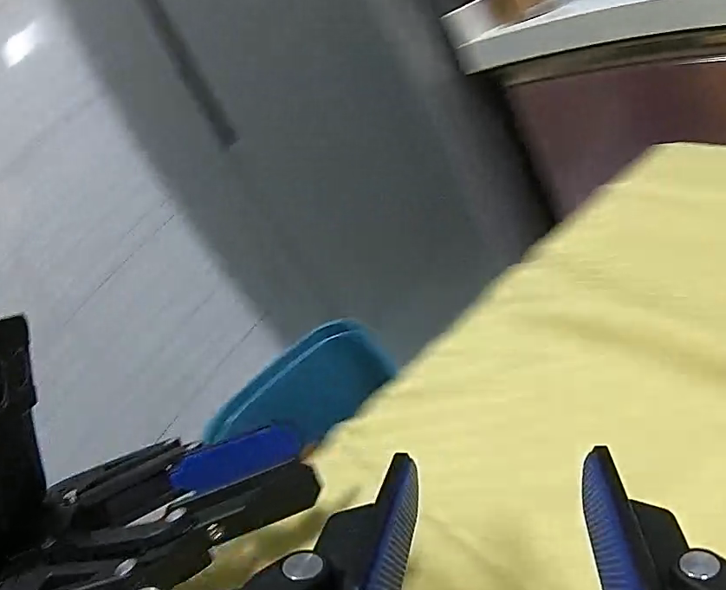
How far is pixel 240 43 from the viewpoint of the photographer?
2.497ft

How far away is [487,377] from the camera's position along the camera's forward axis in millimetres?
260

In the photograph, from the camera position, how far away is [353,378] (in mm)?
541

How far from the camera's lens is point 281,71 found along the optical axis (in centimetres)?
74.7

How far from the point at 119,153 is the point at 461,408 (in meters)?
1.249

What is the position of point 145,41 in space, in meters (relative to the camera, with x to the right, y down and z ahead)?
(-0.467, -0.504, 0.927)

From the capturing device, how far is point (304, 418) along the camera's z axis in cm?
54.0

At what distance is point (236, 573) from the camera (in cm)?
24.8

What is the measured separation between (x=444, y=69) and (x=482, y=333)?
465 millimetres

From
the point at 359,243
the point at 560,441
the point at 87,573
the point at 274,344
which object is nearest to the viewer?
the point at 87,573

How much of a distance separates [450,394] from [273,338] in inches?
51.26

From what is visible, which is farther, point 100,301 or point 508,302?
point 100,301

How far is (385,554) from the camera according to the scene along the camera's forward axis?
0.087 meters

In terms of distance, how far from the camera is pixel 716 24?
39.6 cm

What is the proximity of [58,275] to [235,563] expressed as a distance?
1.144 m

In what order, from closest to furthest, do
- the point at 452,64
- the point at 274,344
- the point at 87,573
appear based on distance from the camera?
the point at 87,573
the point at 452,64
the point at 274,344

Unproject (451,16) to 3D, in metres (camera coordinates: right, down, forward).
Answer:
(0.094, -0.359, 0.613)

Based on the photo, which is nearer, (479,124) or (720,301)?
(720,301)

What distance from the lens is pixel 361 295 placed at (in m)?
1.048

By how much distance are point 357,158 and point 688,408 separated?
2.169ft

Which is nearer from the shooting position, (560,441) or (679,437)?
(679,437)

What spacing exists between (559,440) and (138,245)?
127.3 centimetres

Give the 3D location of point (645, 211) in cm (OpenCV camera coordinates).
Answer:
(17.2, -5.5, 29.2)
